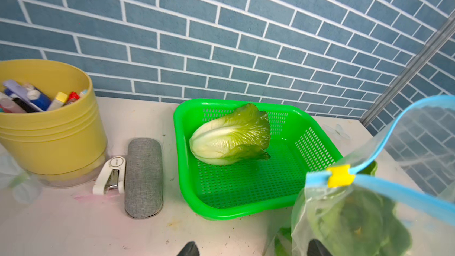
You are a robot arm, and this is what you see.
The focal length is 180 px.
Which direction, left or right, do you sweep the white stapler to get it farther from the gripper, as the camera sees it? left
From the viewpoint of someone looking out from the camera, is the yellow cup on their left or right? left
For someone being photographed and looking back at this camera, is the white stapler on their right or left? right
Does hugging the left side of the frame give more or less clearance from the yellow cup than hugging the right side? less
